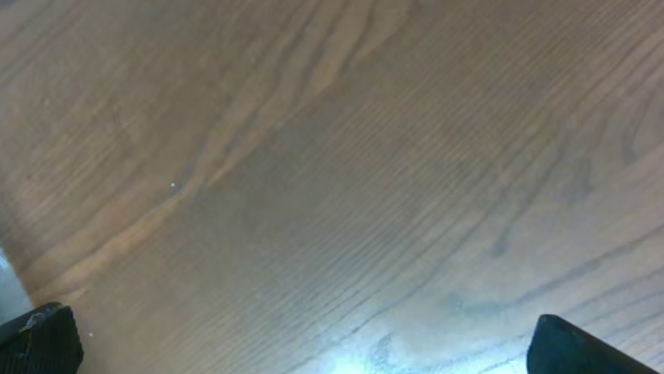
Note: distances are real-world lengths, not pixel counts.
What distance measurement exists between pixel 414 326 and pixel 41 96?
37.2 centimetres

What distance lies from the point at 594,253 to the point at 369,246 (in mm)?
159

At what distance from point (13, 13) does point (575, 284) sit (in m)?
0.511

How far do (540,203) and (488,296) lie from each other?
0.078m

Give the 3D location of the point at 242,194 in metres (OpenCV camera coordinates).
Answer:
(-0.073, 0.006, 0.380)

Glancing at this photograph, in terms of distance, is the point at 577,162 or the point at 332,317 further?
the point at 332,317

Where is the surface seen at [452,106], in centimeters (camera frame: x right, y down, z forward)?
(8.8, -5.9, 35.4)

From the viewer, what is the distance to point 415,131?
1.178 ft

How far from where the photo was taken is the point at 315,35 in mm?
363

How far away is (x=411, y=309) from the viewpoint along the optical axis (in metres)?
0.370

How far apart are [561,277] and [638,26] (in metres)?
0.181

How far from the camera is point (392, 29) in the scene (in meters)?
0.355

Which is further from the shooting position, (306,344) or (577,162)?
(306,344)

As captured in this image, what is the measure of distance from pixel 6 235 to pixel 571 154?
1.569 feet

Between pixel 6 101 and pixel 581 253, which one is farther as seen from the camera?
pixel 6 101

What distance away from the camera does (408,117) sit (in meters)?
0.359

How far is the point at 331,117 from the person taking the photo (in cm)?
36.6

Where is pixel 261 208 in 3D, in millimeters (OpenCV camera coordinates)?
(-57, 18, 379)

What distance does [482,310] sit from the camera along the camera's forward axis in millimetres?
363

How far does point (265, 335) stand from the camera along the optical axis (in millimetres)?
387

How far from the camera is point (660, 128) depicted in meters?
0.338
